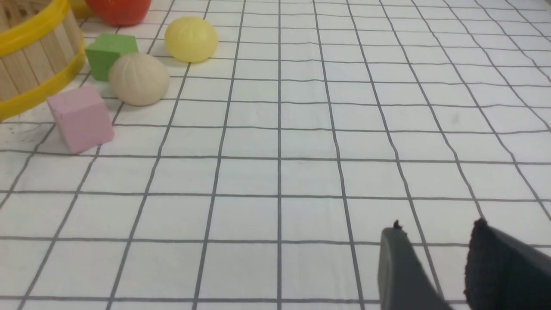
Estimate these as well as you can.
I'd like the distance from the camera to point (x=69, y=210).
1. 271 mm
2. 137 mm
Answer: 1.
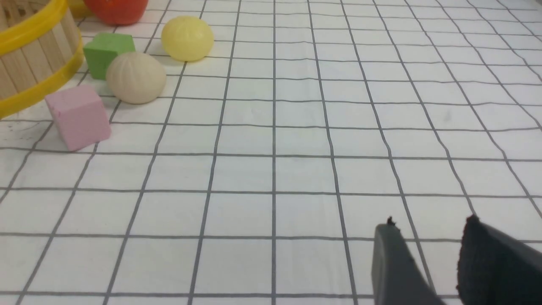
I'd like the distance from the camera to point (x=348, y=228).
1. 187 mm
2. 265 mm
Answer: 2.
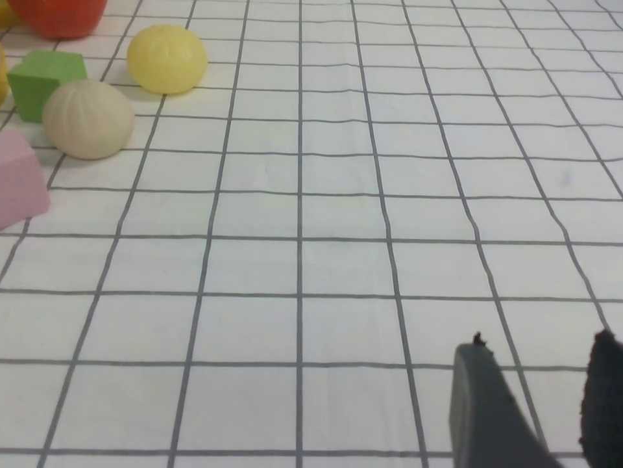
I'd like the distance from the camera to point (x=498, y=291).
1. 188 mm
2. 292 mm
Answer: 2.
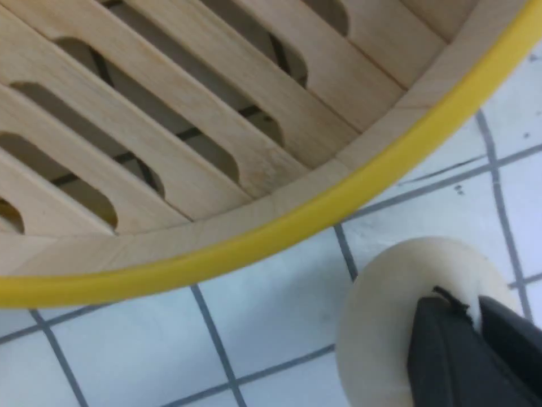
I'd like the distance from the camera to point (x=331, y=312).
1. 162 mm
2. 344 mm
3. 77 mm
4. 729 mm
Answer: 1.
